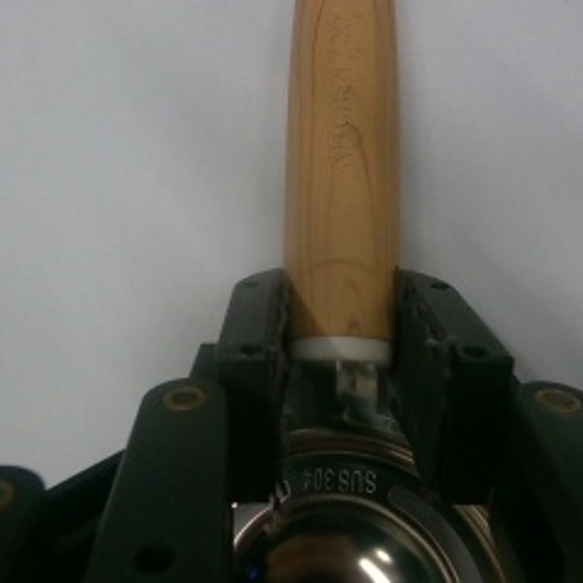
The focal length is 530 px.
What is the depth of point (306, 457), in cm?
8.7
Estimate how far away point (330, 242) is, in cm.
9.2
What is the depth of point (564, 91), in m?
0.125
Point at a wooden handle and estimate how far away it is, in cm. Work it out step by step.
Location: (342, 115)
Endpoints: (289, 178), (397, 181)
Size in pixels = sqrt((397 - 289)^2 + (181 - 178)^2) = 108 px
True size ≈ 1.9 cm
Depth = focal length * true size / size in pixels = 530 * 1.9 / 108 = 9.3 cm
